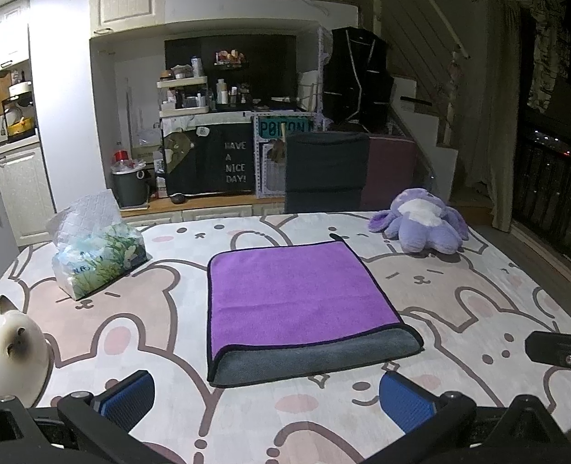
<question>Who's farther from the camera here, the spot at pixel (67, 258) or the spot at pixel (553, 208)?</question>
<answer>the spot at pixel (553, 208)</answer>
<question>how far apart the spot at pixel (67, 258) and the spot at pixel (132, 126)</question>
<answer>7.3 ft</answer>
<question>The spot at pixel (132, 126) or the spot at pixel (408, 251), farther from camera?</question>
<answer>the spot at pixel (132, 126)</answer>
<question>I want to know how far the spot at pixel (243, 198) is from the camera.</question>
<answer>7.9 ft</answer>
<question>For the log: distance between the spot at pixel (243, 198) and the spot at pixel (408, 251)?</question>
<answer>5.9 ft</answer>
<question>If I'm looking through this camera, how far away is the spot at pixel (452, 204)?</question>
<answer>9.0 ft</answer>
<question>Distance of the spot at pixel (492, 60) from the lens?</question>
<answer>8.1 ft</answer>
